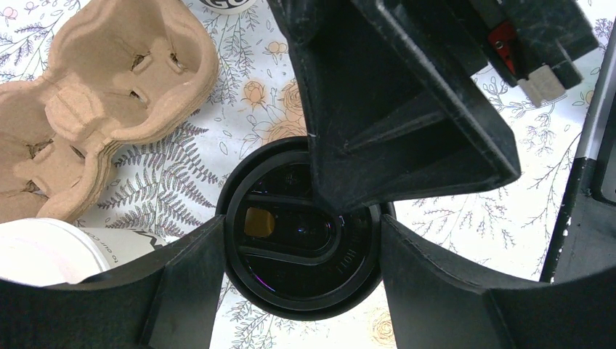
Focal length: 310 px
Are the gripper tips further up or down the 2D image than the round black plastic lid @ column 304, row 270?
The gripper tips are further up in the 2D image.
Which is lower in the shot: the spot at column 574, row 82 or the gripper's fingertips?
The gripper's fingertips are lower in the shot.
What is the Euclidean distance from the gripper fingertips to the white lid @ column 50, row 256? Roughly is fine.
About 12 centimetres from the white lid @ column 50, row 256.
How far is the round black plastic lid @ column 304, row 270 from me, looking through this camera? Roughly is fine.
14 centimetres from the camera.
